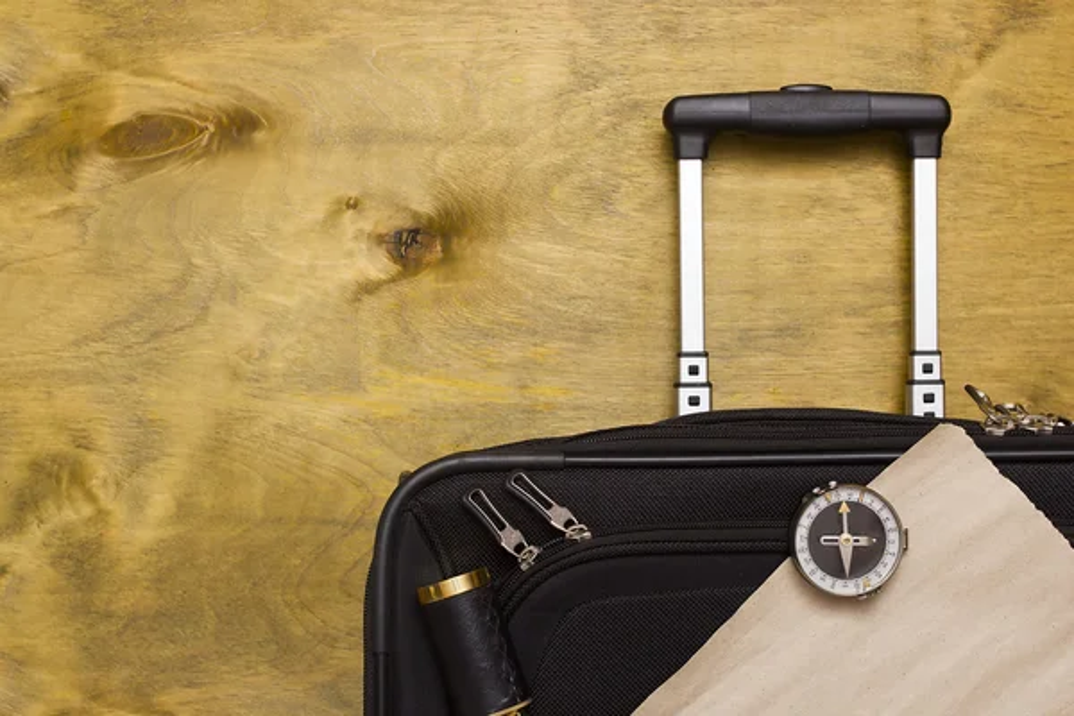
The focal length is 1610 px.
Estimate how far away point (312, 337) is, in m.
0.86
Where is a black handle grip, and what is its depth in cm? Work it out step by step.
Pixel: (808, 117)
Opposite edges: (664, 117), (947, 117)
Apparent span = 947 - 664 = 283 px
True span ≈ 14.3 cm
Depth = focal length * true span / apparent span = 1610 * 14.3 / 283 = 81.4 cm
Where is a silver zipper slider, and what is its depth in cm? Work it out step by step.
Pixel: (548, 507)
Opposite edges: (511, 477), (588, 537)
Apparent span = sqrt((588 - 511)^2 + (537 - 477)^2) = 98 px
True span ≈ 4.3 cm
Depth = focal length * true span / apparent span = 1610 * 4.3 / 98 = 70.6 cm
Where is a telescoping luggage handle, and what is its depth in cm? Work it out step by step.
Pixel: (804, 120)
Opposite edges: (793, 85), (912, 414)
Apparent span = sqrt((912 - 793)^2 + (414 - 85)^2) = 350 px
True span ≈ 17.8 cm
Depth = focal length * true span / apparent span = 1610 * 17.8 / 350 = 81.9 cm
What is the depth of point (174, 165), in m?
0.86
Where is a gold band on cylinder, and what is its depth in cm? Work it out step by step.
Pixel: (453, 586)
Opposite edges: (417, 598), (489, 575)
Apparent span = sqrt((489 - 417)^2 + (598 - 575)^2) = 76 px
True span ≈ 3.2 cm
Depth = focal length * true span / apparent span = 1610 * 3.2 / 76 = 67.8 cm
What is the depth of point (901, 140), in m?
0.85
